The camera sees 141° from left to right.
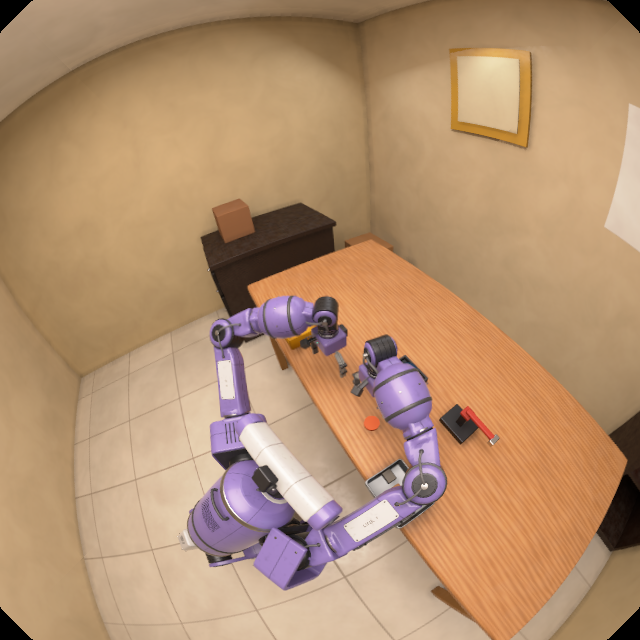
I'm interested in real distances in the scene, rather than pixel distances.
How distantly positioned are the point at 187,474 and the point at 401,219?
2.84 meters

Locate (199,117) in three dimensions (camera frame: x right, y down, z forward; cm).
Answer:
(-92.0, -154.6, 140.1)

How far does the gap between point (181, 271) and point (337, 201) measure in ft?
5.53

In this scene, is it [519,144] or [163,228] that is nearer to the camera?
[519,144]

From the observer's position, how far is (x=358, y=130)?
6.767 feet

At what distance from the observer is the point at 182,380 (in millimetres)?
1951

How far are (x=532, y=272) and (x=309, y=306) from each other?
1.63 meters

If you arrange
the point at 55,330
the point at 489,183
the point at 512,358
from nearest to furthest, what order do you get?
1. the point at 512,358
2. the point at 489,183
3. the point at 55,330

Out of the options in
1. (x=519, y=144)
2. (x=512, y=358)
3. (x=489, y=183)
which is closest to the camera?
(x=512, y=358)

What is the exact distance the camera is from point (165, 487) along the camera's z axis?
129.2 centimetres

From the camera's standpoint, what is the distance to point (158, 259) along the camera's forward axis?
6.332 feet

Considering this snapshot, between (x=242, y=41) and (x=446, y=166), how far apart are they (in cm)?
191.8

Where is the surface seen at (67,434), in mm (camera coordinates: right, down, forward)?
(-2355, 1068, 1417)

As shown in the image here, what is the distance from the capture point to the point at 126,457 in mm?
1429

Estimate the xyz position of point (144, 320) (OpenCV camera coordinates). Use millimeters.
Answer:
(-1741, 5, 2166)

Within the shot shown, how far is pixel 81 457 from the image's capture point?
4.488 feet

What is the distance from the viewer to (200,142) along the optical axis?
1.54 metres

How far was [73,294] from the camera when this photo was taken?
1593 mm

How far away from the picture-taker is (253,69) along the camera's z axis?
4.305ft

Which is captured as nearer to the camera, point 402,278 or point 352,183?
point 402,278

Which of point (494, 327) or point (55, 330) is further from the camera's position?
point (55, 330)

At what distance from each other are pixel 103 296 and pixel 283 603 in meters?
2.70

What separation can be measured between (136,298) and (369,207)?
2.62m
